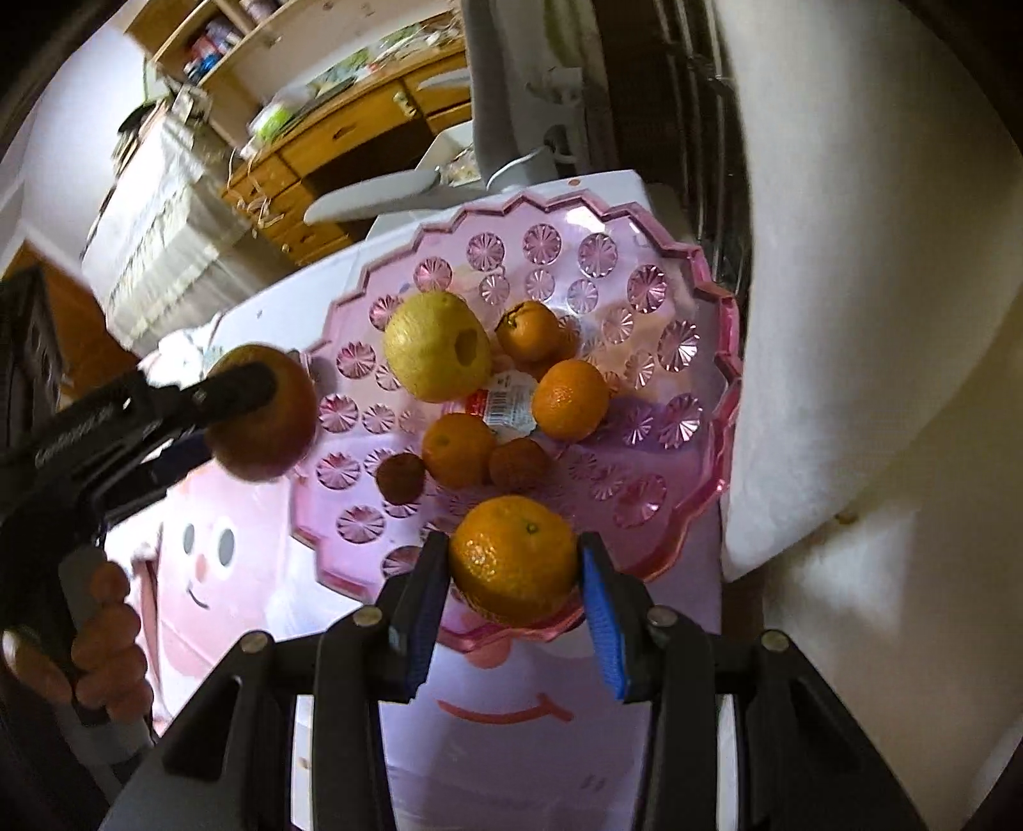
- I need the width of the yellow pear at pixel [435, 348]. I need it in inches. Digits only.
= 2.3
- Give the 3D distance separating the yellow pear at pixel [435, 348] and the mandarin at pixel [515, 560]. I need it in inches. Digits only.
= 5.6
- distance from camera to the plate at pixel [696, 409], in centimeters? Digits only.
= 16.7
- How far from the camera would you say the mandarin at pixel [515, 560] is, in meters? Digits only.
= 0.107
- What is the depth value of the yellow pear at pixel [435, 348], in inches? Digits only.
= 8.4
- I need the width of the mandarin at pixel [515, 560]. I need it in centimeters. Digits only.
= 4.0
